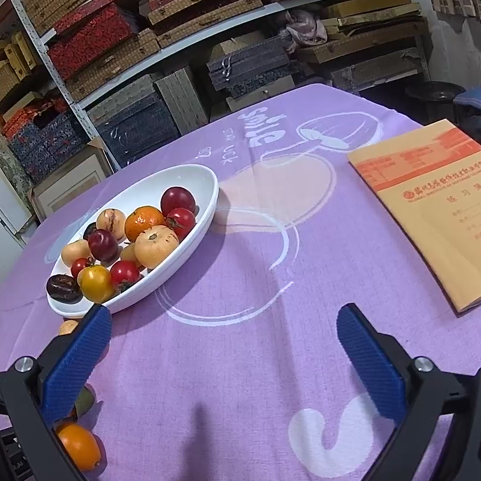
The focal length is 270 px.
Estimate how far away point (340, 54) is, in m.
0.98
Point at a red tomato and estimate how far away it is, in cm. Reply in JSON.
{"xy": [125, 271], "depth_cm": 24.6}
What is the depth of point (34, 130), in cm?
131.3
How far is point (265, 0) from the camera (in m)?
0.97
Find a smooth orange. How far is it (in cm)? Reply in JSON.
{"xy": [147, 217], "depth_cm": 28.9}
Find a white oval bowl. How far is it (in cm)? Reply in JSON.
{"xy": [199, 178], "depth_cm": 34.5}
